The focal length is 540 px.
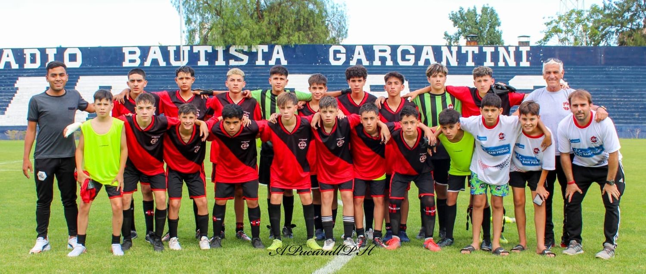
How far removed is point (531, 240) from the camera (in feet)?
18.4

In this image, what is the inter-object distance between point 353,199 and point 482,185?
1291 millimetres

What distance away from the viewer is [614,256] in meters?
4.80

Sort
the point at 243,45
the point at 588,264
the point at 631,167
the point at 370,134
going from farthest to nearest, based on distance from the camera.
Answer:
the point at 243,45, the point at 631,167, the point at 370,134, the point at 588,264

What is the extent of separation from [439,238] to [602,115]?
79.9 inches

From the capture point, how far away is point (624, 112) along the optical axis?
1112 inches

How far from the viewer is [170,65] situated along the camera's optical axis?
1134 inches

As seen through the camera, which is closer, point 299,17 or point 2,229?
point 2,229

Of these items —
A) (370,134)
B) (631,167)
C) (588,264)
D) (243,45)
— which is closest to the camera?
(588,264)

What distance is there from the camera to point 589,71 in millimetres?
29531

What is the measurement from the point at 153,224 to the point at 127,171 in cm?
120

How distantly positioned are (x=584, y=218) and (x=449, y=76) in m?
22.7

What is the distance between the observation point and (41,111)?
5297 mm

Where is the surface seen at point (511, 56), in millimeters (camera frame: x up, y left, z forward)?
(4440, -10387, 29672)

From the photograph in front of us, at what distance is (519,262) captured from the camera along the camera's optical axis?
4.65 m

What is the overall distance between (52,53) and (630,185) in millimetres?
28316

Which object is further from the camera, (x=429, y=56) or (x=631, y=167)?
(x=429, y=56)

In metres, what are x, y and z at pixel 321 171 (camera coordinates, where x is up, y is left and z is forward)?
(-0.35, 0.01, 5.52)

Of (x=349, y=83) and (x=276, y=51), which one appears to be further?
(x=276, y=51)

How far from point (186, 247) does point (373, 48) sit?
24888 mm

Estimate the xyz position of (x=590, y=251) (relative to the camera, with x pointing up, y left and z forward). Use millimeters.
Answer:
(-1075, -2517, 5070)

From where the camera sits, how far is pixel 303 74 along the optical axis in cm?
2889

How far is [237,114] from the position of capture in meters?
5.18
